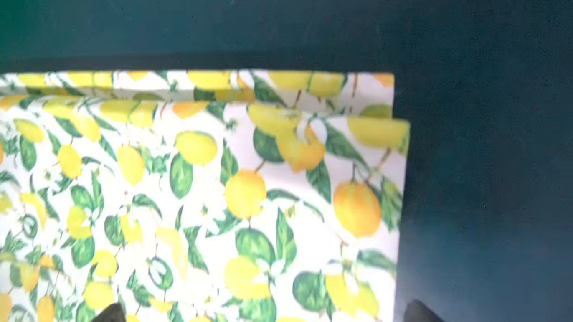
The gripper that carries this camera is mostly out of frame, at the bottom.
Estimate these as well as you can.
### Q: how far are the fingertips from the lemon-print skirt @ <197, 196>, in centimetres?
7.4 centimetres.

